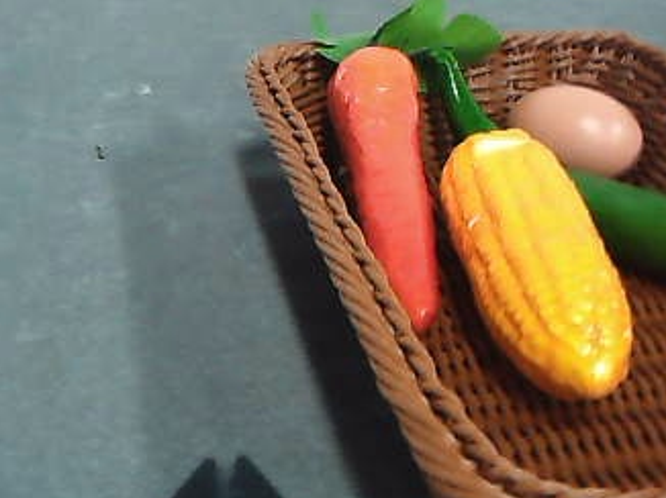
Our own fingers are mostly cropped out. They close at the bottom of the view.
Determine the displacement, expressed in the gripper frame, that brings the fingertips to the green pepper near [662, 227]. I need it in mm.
Go 161 millimeters right, 39 millimeters down and 224 millimeters forward.

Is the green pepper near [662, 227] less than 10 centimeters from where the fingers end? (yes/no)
No

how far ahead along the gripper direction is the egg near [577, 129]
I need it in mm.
About 295 millimeters, forward only.

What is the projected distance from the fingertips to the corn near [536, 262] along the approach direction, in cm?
About 17.4 centimeters along the axis.

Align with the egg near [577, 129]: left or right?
Easy: right.

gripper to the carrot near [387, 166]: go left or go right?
Easy: right.

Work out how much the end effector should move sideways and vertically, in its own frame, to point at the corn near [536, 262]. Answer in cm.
In the end effector's frame, pointing the fingers straight at the corn near [536, 262] calls for a shift of 9.8 centimeters right and 3.4 centimeters down.

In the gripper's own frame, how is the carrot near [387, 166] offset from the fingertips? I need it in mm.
The hand-frame displacement from the fingertips to the carrot near [387, 166] is 62 millimeters right, 22 millimeters down and 251 millimeters forward.

